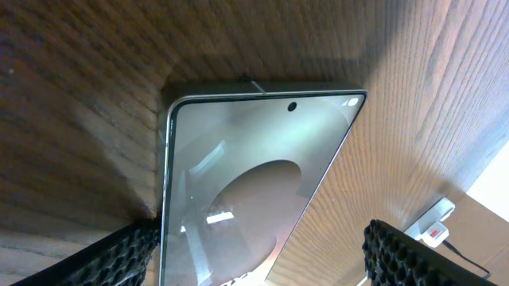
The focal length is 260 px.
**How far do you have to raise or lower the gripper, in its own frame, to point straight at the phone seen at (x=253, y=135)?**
3.7 centimetres up

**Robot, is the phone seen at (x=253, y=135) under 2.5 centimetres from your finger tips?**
nope

